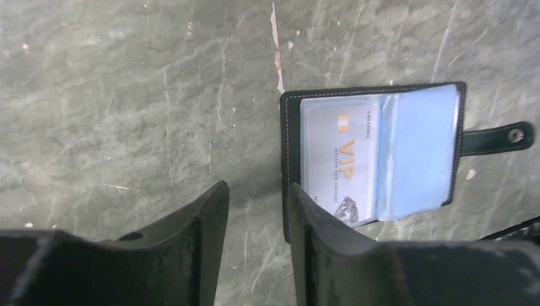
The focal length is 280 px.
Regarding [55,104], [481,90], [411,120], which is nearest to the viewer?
[55,104]

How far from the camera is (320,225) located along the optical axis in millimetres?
86

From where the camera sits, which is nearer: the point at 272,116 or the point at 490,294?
the point at 490,294

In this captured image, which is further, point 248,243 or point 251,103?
point 248,243

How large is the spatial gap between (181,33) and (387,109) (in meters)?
0.140

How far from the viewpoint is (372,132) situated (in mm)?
189

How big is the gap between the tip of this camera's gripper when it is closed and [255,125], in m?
0.042

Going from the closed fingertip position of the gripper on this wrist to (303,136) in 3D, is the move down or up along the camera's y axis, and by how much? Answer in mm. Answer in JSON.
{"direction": "up", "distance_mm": 29}

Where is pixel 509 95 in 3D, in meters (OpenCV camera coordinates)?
(0.211, -0.052, 0.238)

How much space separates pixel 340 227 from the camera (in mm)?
86

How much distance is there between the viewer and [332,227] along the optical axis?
0.085m

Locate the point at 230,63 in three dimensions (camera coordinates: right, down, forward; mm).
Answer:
(-22, -53, 158)

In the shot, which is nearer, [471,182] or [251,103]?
[251,103]

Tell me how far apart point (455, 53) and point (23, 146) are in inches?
11.25

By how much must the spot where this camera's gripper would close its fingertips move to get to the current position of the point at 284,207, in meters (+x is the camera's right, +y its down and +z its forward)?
(0.017, 0.019, 0.039)

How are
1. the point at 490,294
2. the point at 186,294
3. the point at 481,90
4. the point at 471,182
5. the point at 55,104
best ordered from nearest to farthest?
the point at 490,294
the point at 186,294
the point at 55,104
the point at 481,90
the point at 471,182

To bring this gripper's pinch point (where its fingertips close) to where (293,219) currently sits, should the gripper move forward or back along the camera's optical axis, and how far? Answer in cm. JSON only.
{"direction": "back", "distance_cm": 3.7}

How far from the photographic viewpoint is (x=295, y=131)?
17.3 cm

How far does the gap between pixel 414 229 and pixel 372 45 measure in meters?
0.158

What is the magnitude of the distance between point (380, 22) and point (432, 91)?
0.064 m

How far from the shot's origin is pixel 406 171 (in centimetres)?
20.6

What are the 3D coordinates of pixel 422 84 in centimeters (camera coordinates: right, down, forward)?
(11.5, -5.3, 20.5)

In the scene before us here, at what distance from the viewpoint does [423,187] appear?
21.5 centimetres

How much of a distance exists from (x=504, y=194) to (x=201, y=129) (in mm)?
295

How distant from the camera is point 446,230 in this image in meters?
0.251

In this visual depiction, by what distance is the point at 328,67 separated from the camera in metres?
0.178

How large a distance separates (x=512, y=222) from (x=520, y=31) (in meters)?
0.186
